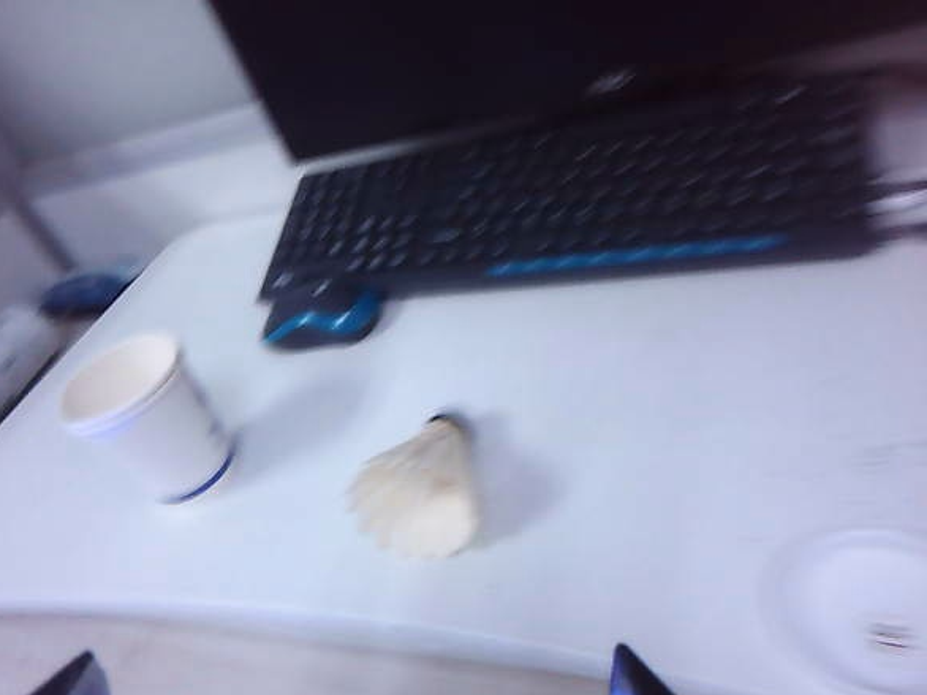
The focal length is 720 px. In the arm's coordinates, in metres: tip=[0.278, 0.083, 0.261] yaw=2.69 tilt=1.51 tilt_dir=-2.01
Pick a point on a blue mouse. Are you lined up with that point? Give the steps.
Blue mouse: pixel (328, 312)
Going straight down, the gripper lands: below the image
Gap right in the image ≈ -0.120 m
Gap up in the image ≈ 0.381 m
Image right, in the arm's axes = (cos(yaw), sin(yaw)) = (cos(2.69), sin(2.69)) = (-0.900, 0.436)
Image up, in the arm's axes = (-sin(yaw), cos(yaw)) = (-0.436, -0.900)
Move = gap right · image right + gap up · image up = -0.120 · (-0.900, 0.436) + 0.381 · (-0.436, -0.900) = (-0.058, -0.395) m
New position = tip + move = (0.278, 0.083) + (-0.058, -0.395) = (0.220, -0.312) m
Length of the move = √((-0.058)² + (-0.395)²) = 0.399 m
Lined up (within 0.02 m)? 0.399 ≥ 0.02, so no
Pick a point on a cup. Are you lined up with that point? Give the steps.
Cup: pixel (133, 402)
Going straight down, the gripper lands: below the image
Gap right in the image ≈ -0.188 m
Gap up in the image ≈ 0.241 m
Image right, in the arm's axes = (cos(yaw), sin(yaw)) = (cos(2.69), sin(2.69)) = (-0.900, 0.436)
Image up, in the arm's axes = (-sin(yaw), cos(yaw)) = (-0.436, -0.900)
Move = gap right · image right + gap up · image up = -0.188 · (-0.900, 0.436) + 0.241 · (-0.436, -0.900) = (0.064, -0.299) m
New position = tip + move = (0.278, 0.083) + (0.064, -0.299) = (0.342, -0.216) m
Length of the move = √(0.064² + (-0.299)²) = 0.306 m
Lined up (within 0.02 m)? 0.306 ≥ 0.02, so no
